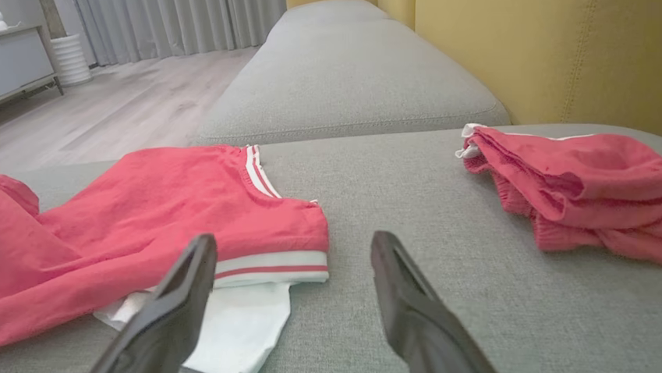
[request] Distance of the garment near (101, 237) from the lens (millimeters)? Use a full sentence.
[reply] Measured from the camera, the garment near (101, 237) is 299 millimetres away.
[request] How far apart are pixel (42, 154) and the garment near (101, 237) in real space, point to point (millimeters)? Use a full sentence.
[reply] Going straight from pixel (42, 154) to the garment near (101, 237) covers 1757 millimetres.
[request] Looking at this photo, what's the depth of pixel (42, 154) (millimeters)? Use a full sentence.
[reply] Pixel (42, 154) lies at roughly 1630 millimetres from the camera.
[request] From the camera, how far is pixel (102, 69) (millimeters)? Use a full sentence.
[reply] Pixel (102, 69) is at a depth of 3536 millimetres.
